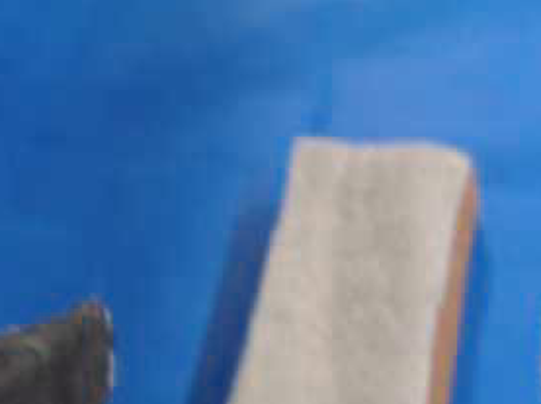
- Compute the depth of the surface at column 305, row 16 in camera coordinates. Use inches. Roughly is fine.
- 18 in.
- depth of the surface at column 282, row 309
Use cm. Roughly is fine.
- 34 cm.
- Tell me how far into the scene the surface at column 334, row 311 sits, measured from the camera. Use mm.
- 339 mm.
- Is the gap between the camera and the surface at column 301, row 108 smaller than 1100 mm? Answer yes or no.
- Yes.
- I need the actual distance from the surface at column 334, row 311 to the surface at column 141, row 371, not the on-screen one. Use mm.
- 71 mm.
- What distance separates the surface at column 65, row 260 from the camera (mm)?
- 410 mm.
